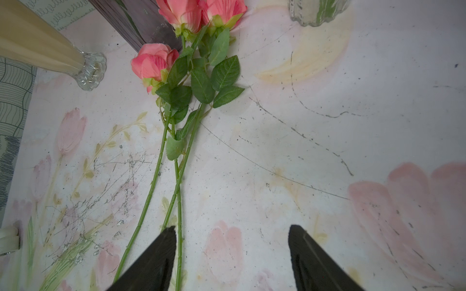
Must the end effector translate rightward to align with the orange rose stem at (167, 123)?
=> No.
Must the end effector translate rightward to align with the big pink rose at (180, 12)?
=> No.
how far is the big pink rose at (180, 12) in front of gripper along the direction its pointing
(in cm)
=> The remaining forward travel before the fingers are even with the big pink rose at (180, 12) is 21.7 centimetres.
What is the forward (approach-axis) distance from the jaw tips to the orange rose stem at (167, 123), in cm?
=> The fingertips would come level with the orange rose stem at (167, 123) after a forward move of 18.1 centimetres.
